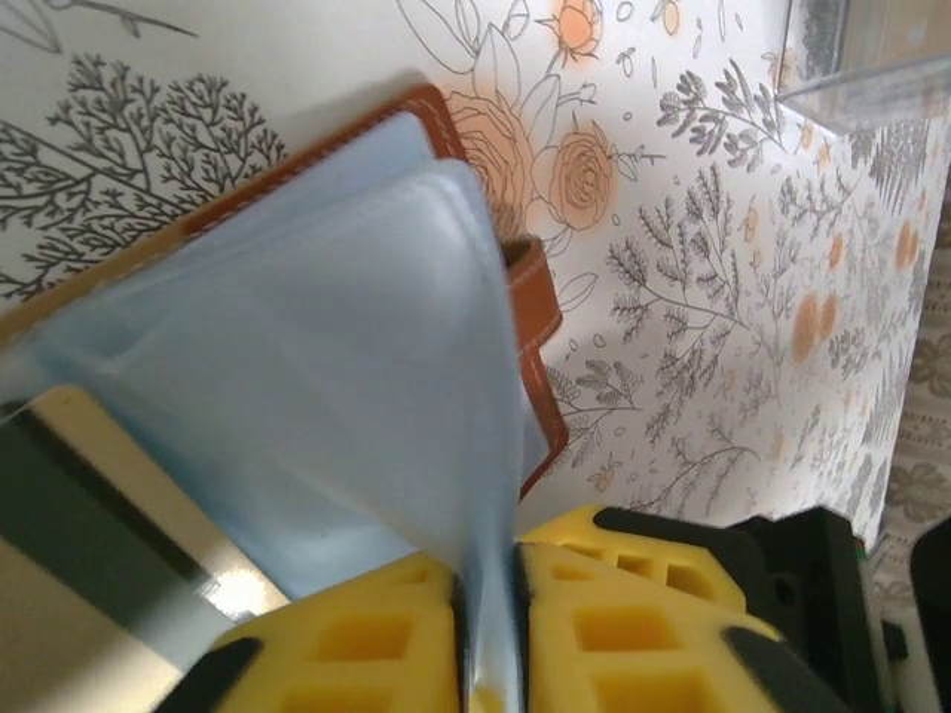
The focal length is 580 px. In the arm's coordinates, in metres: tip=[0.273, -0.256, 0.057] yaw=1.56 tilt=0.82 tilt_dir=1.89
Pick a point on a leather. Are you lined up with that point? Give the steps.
Leather: pixel (537, 311)
Spot straight below the gripper: (386, 512)
Gap right in the image ≈ 0.049 m
Gap up in the image ≈ 0.035 m
Image right, in the arm's axes = (cos(yaw), sin(yaw)) = (cos(1.56), sin(1.56)) = (0.011, 1.000)
Image up, in the arm's axes = (-sin(yaw), cos(yaw)) = (-1.000, 0.011)
Move = gap right × image right + gap up × image up = 0.049 × (0.011, 1.000) + 0.035 × (-1.000, 0.011) = (-0.034, 0.049) m
New position = tip + move = (0.273, -0.256) + (-0.034, 0.049) = (0.239, -0.207) m
Length of the move = √((-0.034)² + 0.049²) = 0.060 m
Lined up (within 0.02 m)? 0.060 ≥ 0.02, so no
